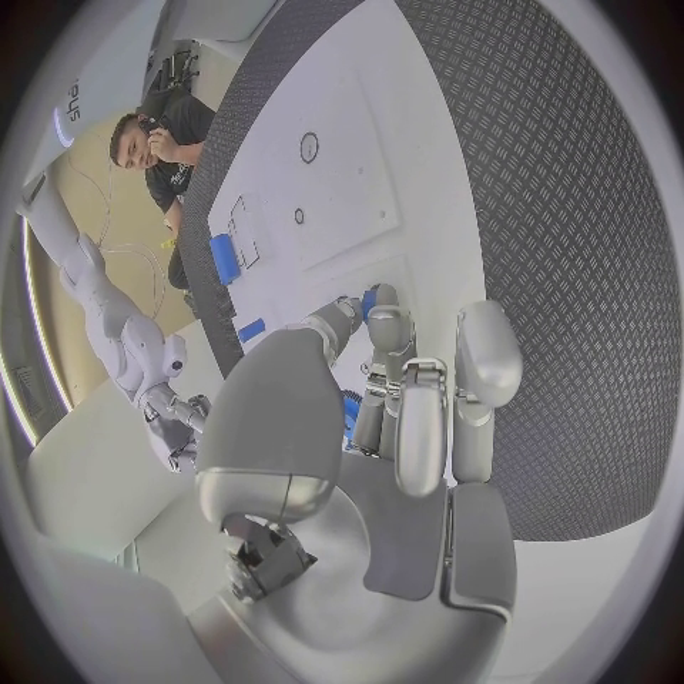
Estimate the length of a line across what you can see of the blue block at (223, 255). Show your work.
Real span: about 6.3 cm
Opposite edges: (218, 235), (231, 281)
Span in pixels = sqrt((231 - 218)^2 + (281 - 235)^2) = 48 px
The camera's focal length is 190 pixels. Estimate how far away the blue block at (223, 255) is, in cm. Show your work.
Depth = focal length * real span / span in pixels = 190 * 6.3 / 48 = 24.9 cm
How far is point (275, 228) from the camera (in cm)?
19.2
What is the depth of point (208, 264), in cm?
36.1
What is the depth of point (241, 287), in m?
0.285
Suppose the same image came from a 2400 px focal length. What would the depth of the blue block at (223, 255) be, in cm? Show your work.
Depth = focal length * real span / span in pixels = 2400 * 6.3 / 48 = 315.0 cm
